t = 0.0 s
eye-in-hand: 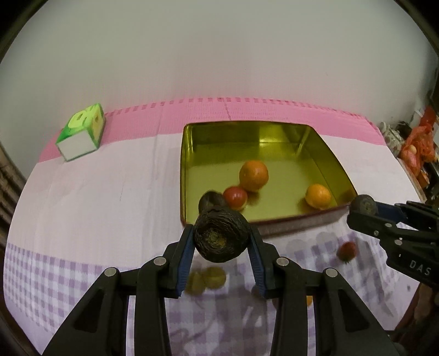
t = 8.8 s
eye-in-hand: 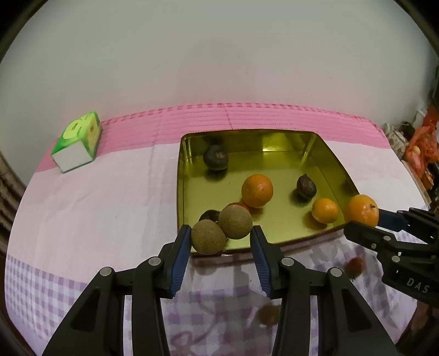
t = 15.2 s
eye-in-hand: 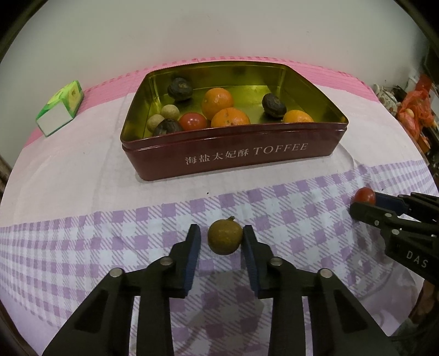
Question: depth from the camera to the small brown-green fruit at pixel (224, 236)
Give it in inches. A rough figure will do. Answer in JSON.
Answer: {"result_in": 4}

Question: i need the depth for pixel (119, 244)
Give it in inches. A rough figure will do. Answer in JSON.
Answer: {"result_in": 5}

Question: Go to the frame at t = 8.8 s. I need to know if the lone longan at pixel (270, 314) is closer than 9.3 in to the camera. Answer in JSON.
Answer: {"result": true}

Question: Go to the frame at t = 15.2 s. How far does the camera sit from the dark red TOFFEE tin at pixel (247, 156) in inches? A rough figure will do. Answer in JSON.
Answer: {"result_in": 6}

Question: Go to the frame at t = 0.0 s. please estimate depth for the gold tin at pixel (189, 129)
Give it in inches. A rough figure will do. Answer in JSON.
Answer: {"result_in": 10}

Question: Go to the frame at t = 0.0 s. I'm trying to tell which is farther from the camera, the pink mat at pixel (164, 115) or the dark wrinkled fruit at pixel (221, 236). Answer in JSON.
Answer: {"result": "pink mat"}

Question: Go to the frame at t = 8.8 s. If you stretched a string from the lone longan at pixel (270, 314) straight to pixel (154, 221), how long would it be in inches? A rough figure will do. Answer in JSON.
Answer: {"result_in": 7}

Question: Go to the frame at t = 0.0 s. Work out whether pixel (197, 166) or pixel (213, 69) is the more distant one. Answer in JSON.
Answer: {"result": "pixel (213, 69)"}

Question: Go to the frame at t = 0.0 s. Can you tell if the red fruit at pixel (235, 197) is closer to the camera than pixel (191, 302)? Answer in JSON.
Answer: {"result": false}

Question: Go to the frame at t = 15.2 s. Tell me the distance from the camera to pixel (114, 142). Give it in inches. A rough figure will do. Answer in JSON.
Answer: {"result_in": 7}

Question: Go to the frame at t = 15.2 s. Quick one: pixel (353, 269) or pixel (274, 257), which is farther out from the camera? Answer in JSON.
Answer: {"result": "pixel (353, 269)"}

